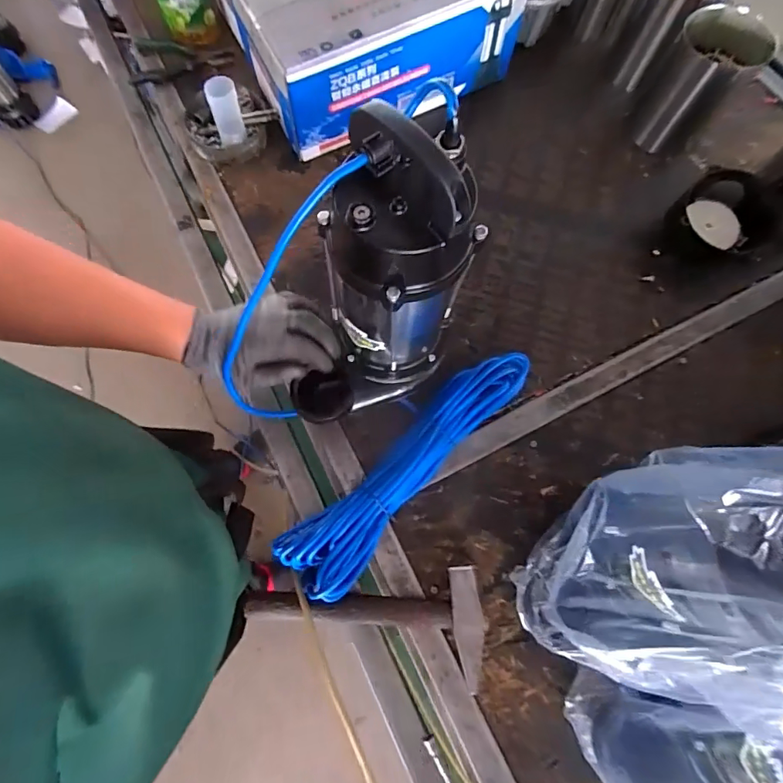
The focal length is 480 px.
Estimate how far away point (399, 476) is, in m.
0.576
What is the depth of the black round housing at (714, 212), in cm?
70.2
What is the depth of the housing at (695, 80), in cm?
72.7
